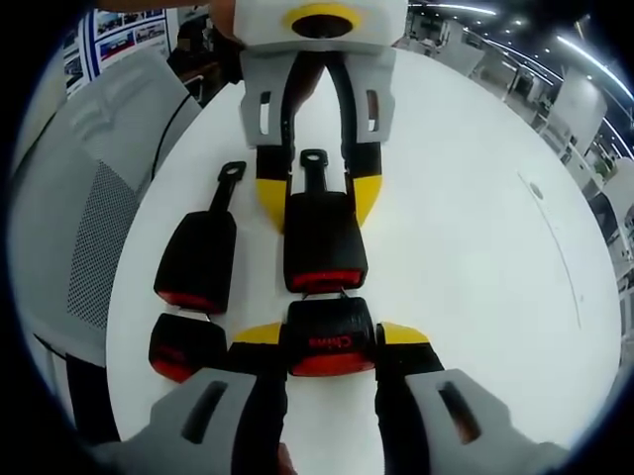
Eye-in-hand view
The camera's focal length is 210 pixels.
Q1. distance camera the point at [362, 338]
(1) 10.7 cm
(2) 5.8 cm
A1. (1)

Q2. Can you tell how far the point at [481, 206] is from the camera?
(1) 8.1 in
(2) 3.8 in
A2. (1)

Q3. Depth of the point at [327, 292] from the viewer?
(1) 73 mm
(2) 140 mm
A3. (2)

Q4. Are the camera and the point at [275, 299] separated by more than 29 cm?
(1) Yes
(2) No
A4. (2)

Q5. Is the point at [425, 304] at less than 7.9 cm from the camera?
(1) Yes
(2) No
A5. (2)

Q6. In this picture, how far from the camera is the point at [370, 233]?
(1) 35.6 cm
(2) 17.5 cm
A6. (2)

